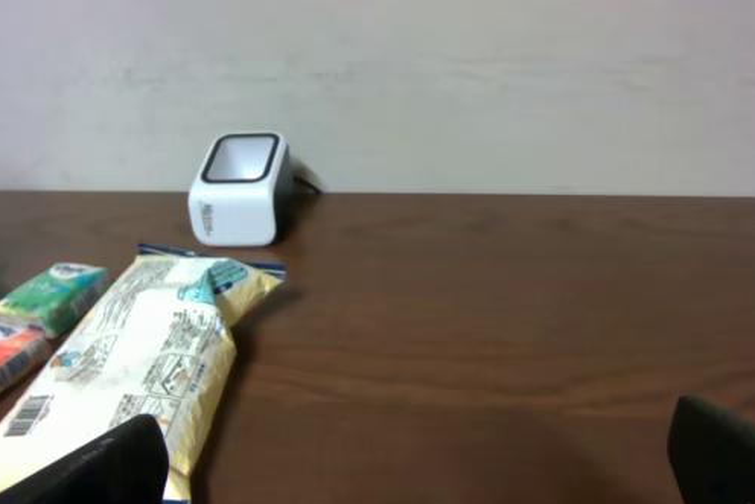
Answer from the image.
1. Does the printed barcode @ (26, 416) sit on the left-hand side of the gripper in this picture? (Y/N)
Y
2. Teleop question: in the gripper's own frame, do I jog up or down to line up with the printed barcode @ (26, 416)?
Down
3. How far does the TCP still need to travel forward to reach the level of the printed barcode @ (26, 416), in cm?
About 14.5 centimetres
